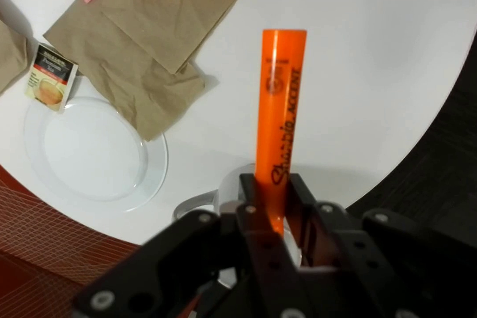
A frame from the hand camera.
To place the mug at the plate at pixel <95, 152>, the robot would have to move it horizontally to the left in the image.
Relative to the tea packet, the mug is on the right in the image.
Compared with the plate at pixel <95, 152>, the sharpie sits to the right in the photo.
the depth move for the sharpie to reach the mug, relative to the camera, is farther
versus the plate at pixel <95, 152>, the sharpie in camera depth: closer
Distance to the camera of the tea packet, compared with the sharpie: farther.
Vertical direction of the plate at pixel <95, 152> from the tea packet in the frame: down
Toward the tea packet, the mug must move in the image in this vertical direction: up.
